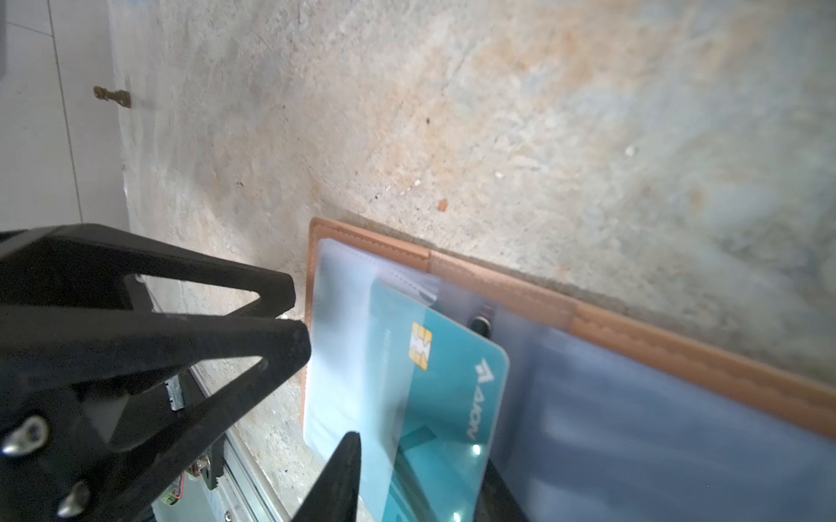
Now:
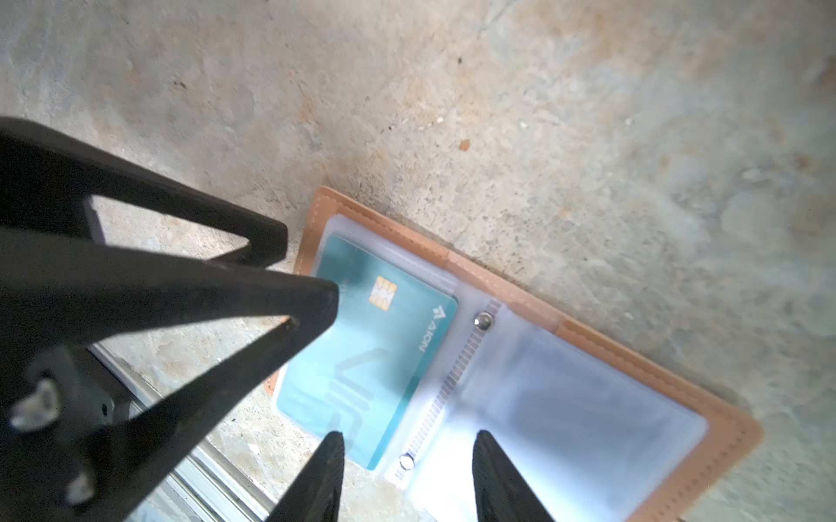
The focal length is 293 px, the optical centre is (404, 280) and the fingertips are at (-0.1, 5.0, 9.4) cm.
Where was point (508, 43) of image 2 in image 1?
[471, 92]
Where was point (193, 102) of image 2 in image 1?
[247, 196]
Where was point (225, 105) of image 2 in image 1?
[265, 195]
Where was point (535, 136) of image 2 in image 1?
[514, 186]
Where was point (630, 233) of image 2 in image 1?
[660, 298]
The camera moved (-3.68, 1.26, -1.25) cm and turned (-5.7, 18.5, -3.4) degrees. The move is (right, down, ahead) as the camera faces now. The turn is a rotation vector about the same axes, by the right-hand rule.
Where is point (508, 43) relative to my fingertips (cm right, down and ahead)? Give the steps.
Match in image 1: (471, 92)
Lens distortion: small
With the camera's turn undone = (471, 92) rotated by (5.7, -18.5, 3.4) degrees = (389, 56)
Disparity in x = 389 - 508 = -119 px
Pixels from centre = 389 - 404 = -15 px
Depth = (focal length * move right - pixels from centre * move ahead) / disparity = (293 * (-3.68) - (-15) * (-1.25)) / (-119) = (-1078.24 - 18.75) / (-119) = -1096.99 / (-119) = 9.2 cm
Right of the camera ≈ 3.3 cm
Down from the camera ≈ -7.0 cm
Offset = (right, down, depth) - fingertips = (3.3, -7.0, 9.2) - (-0.1, 5.0, 9.4) = (3.4, -12.0, -0.2) cm
Between the fingers? no
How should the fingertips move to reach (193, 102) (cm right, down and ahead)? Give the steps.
Match in image 1: (247, 196)
Lens distortion: small
With the camera's turn undone = (247, 196) rotated by (5.7, -18.5, 3.4) degrees = (90, 117)
Disparity in x = 90 - 193 = -103 px
Pixels from centre = 90 - 404 = -314 px
Depth = (focal length * move right - pixels from centre * move ahead) / disparity = (293 * (-3.68) - (-314) * (-1.25)) / (-103) = (-1078.24 - 392.5) / (-103) = -1470.74 / (-103) = 14.3 cm
Right of the camera ≈ -10.2 cm
Down from the camera ≈ -8.2 cm
Offset = (right, down, depth) - fingertips = (-10.2, -8.2, 14.3) - (-0.1, 5.0, 9.4) = (-10.1, -13.2, 4.9) cm
Between the fingers? no
